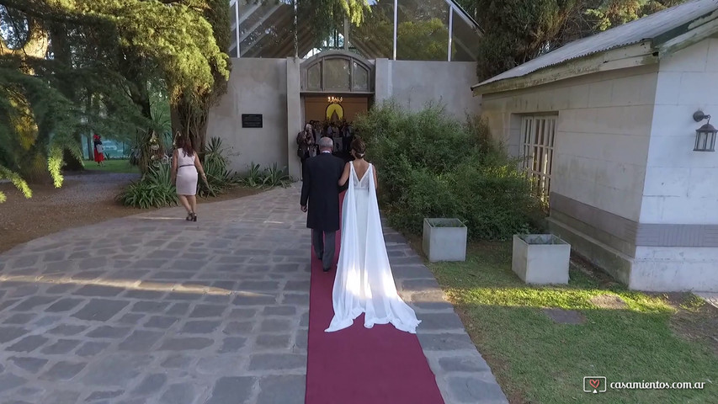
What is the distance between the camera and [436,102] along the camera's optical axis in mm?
12430

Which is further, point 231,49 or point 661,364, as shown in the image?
point 231,49

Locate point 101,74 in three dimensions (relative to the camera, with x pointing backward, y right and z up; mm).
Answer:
(-5996, -3549, 1757)

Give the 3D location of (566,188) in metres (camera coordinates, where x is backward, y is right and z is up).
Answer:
(-6.43, 3.06, 0.19)

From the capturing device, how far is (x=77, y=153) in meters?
3.78

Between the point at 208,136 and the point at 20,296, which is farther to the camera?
the point at 208,136

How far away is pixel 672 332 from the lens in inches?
149

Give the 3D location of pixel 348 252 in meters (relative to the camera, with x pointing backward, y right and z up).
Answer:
(-4.32, -0.11, -0.50)

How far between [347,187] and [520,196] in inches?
118

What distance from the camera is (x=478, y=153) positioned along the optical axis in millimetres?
7934

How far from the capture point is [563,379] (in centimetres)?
307

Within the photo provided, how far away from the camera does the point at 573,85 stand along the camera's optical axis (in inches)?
242

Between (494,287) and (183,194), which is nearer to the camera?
(494,287)

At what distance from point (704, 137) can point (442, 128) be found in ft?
14.1

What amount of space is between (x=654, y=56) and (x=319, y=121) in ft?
50.9

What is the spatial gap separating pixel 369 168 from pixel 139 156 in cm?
780

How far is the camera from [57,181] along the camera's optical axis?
3652 millimetres

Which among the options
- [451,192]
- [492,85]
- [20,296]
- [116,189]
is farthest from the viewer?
[116,189]

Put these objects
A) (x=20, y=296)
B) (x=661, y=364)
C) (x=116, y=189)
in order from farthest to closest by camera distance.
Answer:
(x=116, y=189), (x=20, y=296), (x=661, y=364)

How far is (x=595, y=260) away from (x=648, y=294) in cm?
88

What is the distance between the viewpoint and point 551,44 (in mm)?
11602

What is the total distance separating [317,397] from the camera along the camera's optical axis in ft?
9.41

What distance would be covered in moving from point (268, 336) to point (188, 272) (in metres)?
2.03
